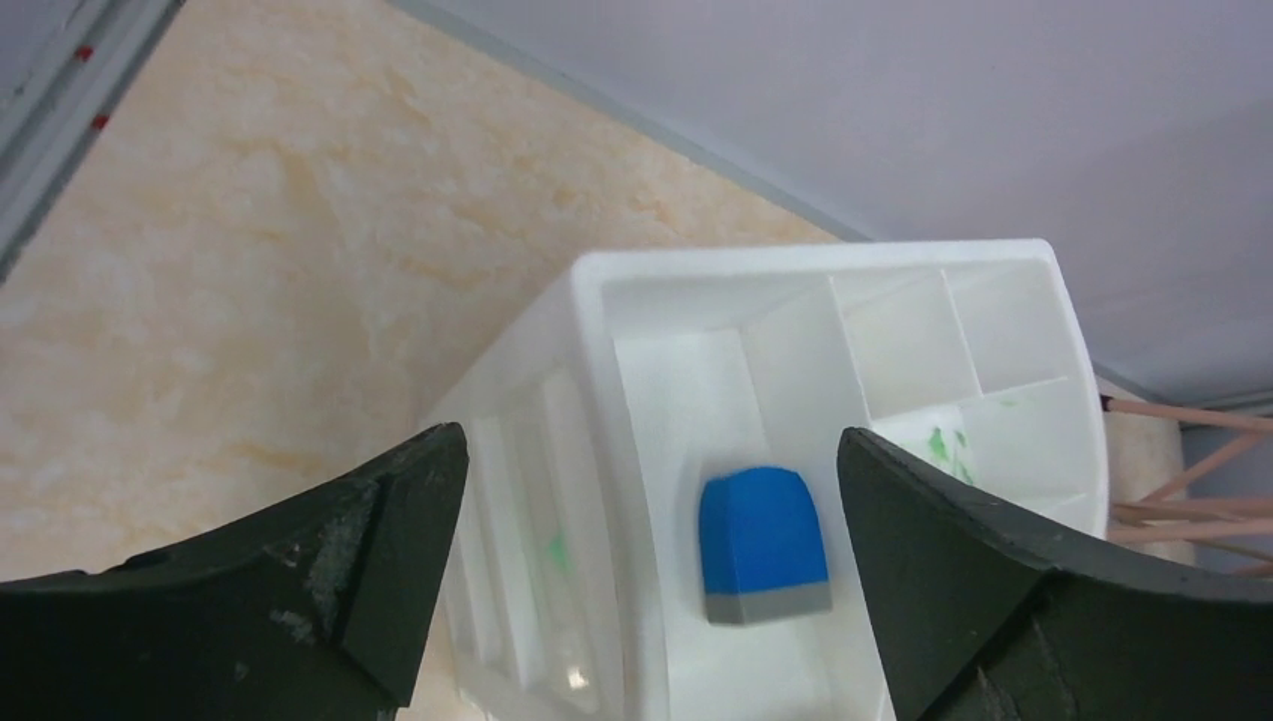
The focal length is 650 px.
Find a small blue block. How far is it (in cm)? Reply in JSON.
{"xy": [766, 577], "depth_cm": 22.1}
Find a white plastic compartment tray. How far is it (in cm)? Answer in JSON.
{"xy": [691, 364], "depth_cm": 25.1}
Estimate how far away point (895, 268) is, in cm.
23.9
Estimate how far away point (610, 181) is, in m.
0.512
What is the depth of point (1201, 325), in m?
0.699
